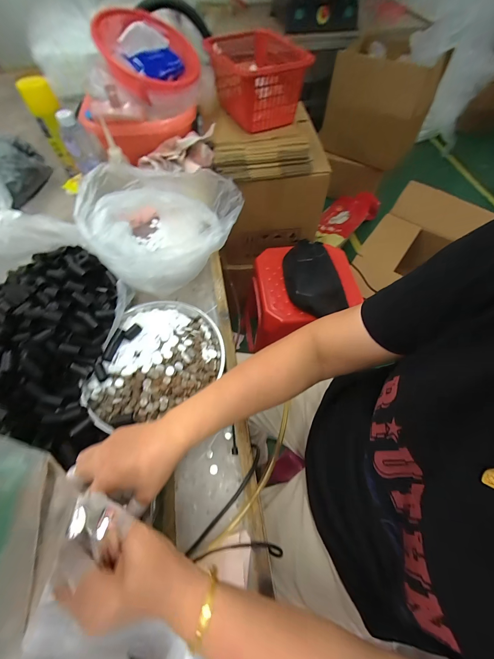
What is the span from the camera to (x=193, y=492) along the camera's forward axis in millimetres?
378

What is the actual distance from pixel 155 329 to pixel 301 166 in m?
0.579

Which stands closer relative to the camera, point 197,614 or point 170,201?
point 197,614

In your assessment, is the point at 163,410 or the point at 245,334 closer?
the point at 163,410

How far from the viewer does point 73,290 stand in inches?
17.27

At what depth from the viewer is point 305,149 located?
0.682 m

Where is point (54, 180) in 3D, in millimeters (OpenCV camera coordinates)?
(-552, -427, 767)

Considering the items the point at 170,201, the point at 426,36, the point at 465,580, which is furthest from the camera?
the point at 426,36

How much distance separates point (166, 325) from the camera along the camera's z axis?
46.8 cm

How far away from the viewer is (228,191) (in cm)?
52.3

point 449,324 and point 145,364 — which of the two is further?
point 145,364

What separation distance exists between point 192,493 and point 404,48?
172.5 centimetres

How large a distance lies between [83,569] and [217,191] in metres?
0.569

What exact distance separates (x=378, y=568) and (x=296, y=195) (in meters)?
0.853

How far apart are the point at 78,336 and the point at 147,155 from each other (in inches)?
20.09

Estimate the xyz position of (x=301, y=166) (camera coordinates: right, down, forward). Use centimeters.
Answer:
(14.3, -42.8, 70.5)

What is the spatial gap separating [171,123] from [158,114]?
0.041 meters

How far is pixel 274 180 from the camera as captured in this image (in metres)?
0.726

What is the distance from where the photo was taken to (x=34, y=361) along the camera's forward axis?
0.382 m

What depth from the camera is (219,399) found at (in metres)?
0.318

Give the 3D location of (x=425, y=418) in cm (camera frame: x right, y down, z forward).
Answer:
(15.5, 7.7, 23.2)

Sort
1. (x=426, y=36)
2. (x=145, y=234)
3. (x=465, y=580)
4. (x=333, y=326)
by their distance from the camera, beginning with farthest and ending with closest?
(x=426, y=36) > (x=145, y=234) > (x=333, y=326) > (x=465, y=580)

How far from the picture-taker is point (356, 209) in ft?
4.710
